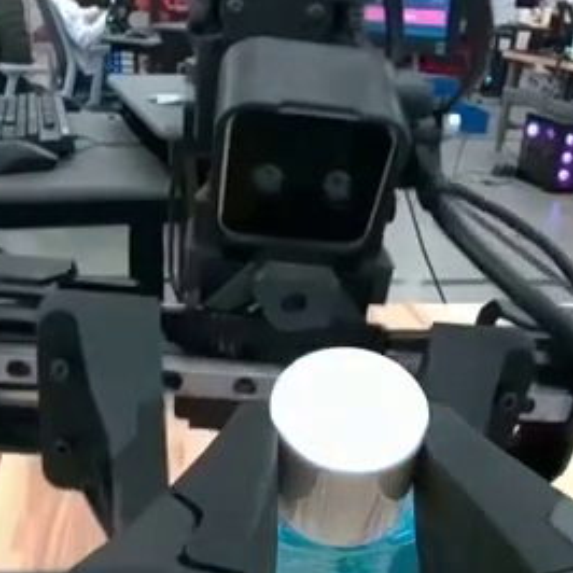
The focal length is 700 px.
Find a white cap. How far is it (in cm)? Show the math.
Pixel: (347, 401)
Opposite edges: (348, 350), (348, 543)
Span in pixels = 543 - 350 = 193 px
Physical span ~ 2.9 cm
Distance from the camera = focal length * physical span / span in pixels = 700 * 2.9 / 193 = 10.5 cm
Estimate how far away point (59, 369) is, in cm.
16.9
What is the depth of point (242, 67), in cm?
18.4
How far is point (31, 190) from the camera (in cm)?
92.6
